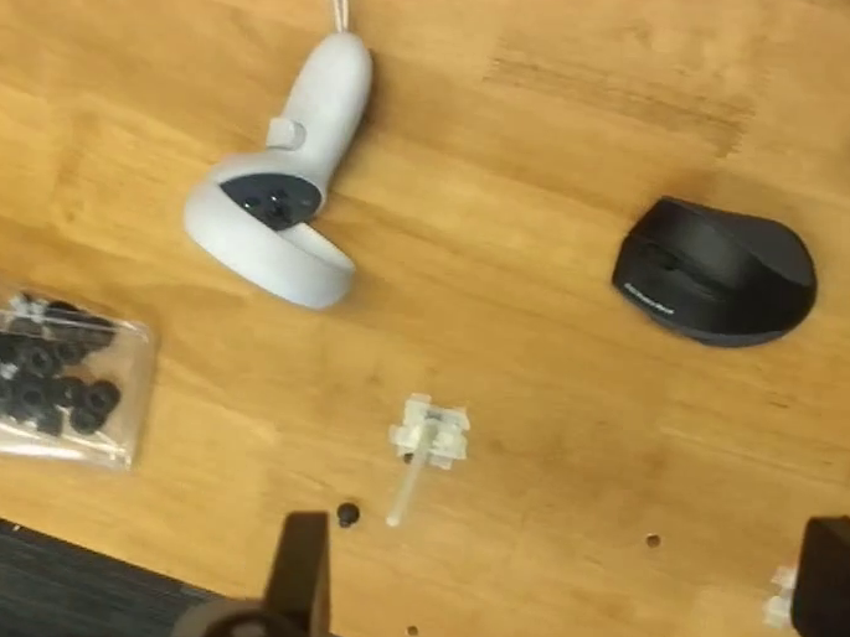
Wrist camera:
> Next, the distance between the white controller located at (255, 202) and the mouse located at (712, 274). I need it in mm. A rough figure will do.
Approximately 240 mm.
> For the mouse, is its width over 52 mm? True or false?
True.
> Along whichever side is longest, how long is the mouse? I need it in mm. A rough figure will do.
Approximately 103 mm.
